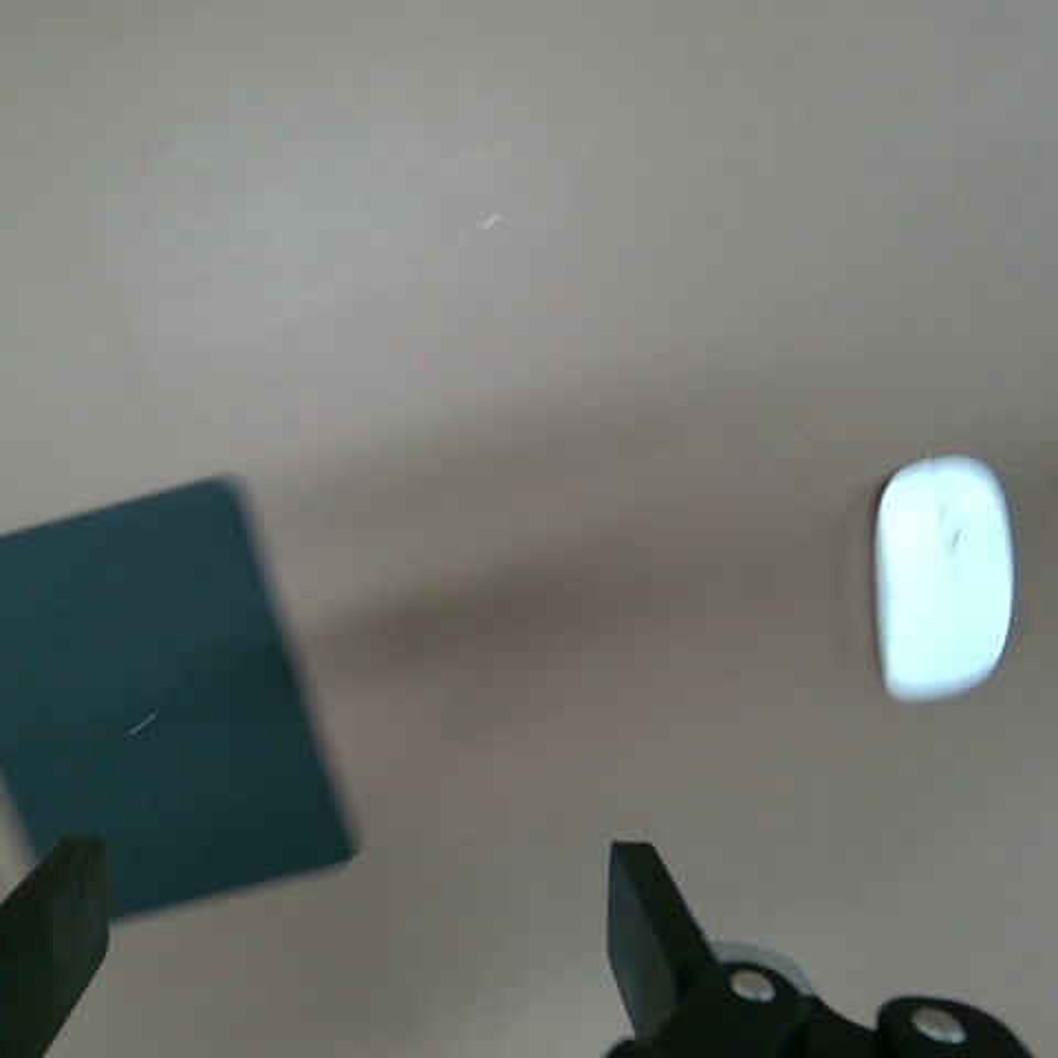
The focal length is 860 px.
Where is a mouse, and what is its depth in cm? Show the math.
Pixel: (946, 580)
Endpoints: (944, 457), (944, 697)
Size in pixels = 697 - 457 = 240 px
Actual size ≈ 12.3 cm
Depth = focal length * actual size / size in pixels = 860 * 12.3 / 240 = 44.1 cm
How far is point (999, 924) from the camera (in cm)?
46.1
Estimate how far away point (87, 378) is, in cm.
37.9
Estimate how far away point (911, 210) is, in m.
0.377
